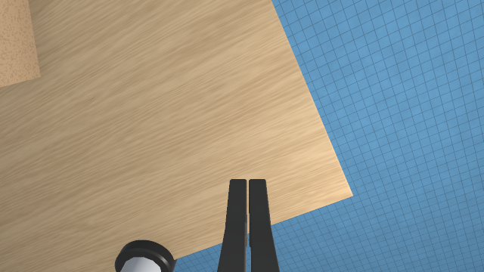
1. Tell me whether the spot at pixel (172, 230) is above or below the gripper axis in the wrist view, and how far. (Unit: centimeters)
Down by 21.4 cm.
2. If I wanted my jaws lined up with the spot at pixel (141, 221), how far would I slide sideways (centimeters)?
Left by 15.7 cm.
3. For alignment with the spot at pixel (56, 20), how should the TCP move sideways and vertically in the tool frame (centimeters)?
Left by 21.7 cm and up by 8.2 cm.
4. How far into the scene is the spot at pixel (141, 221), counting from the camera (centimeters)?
42.1 cm.
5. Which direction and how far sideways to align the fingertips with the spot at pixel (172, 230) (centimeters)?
Left by 11.2 cm.
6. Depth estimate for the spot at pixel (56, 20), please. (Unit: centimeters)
31.7 cm.
